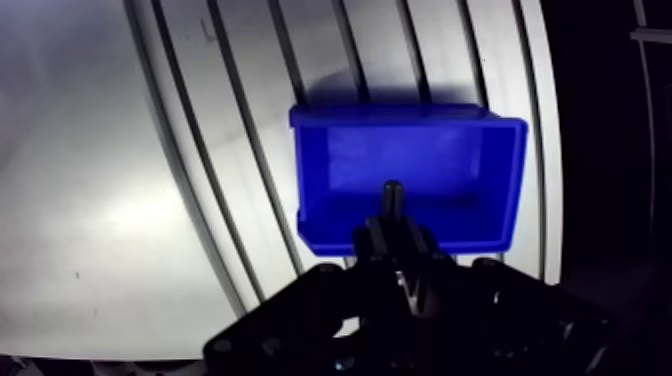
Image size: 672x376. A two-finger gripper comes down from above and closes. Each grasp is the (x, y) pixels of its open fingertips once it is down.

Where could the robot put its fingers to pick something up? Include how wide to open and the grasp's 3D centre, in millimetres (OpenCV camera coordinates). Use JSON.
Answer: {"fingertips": [[405, 97], [405, 132]], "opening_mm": 26, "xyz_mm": [60, -55, 267]}

